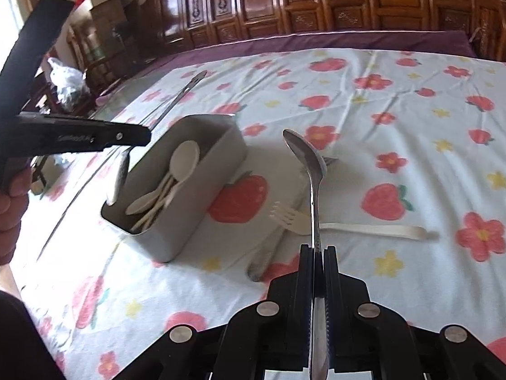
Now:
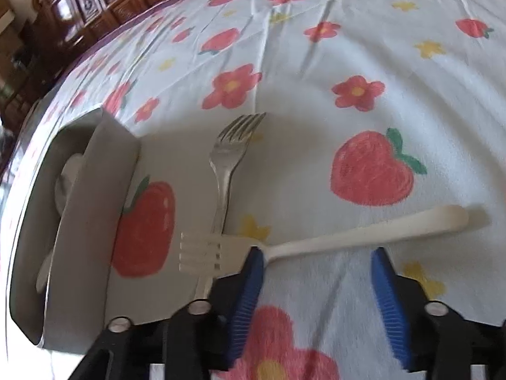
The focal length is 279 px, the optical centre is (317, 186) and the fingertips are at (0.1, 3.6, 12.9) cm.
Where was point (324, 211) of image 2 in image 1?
[353, 214]
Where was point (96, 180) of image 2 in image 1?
[216, 163]
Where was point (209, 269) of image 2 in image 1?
[284, 224]
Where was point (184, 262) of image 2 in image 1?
[270, 217]
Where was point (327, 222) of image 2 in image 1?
[353, 219]
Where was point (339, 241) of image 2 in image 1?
[356, 228]
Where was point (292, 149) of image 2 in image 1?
[345, 182]
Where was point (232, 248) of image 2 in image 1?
[301, 219]
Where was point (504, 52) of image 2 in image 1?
[493, 156]
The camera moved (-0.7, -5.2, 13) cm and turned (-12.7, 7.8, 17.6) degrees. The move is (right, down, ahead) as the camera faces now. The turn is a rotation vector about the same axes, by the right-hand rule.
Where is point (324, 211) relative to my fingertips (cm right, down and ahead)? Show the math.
Match in image 1: (353, 214)
Lens distortion: small
Without the rotation = (353, 214) rotated by (12.7, -7.8, -17.6) degrees = (313, 146)
Shift in y = 146 − 211 = -65 px
Pixels from centre = 146 − 186 = -40 px
Depth = (focal length × move down − pixels from centre × move ahead) / shift = (279 × (-5.2) − (-40) × 13) / (-65) = (-1450.8 − (-520)) / (-65) = -930.8 / (-65) = 14.3 cm
Right of the camera = (x − centre x) × depth / focal length = (324 − 317) × 14.3 / 279 = 0.4 cm
Down from the camera = (y − centre y) × depth / focal length = (211 − 186) × 14.3 / 279 = 1.3 cm
From the fingertips = (right, down, depth) − fingertips = (0.4, 1.3, 14.3) − (0.1, 3.6, 12.9) = (0.3, -2.3, 1.4) cm
Between the fingers? no
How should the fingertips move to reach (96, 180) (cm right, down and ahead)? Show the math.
Match in image 1: (216, 163)
Lens distortion: too large to triangulate
Estimated depth ≈ 16.3 cm
Right of the camera ≈ -16.8 cm
Down from the camera ≈ -0.5 cm
From the fingertips = (right, down, depth) − fingertips = (-16.8, -0.5, 16.3) − (0.1, 3.6, 12.9) = (-16.9, -4.1, 3.4) cm
Between the fingers? no
